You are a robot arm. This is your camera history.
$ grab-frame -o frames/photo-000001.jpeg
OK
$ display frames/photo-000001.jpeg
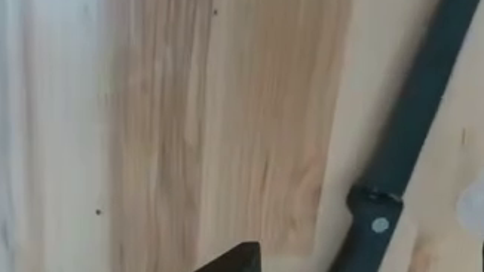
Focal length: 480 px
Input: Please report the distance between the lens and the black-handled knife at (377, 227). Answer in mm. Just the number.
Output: 173
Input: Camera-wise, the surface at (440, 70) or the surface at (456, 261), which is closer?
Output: surface at (440, 70)
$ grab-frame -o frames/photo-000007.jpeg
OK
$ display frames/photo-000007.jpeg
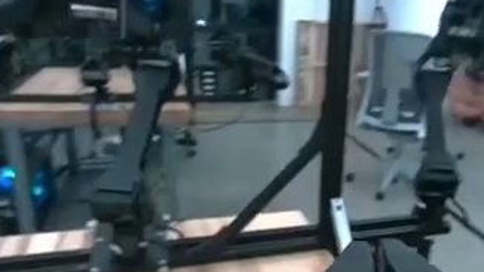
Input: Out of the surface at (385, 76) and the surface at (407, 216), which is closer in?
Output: surface at (407, 216)
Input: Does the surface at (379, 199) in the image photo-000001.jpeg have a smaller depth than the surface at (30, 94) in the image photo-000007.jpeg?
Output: Yes
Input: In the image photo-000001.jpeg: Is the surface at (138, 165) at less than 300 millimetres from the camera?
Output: Yes
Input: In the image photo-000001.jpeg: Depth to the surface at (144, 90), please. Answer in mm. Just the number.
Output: 161
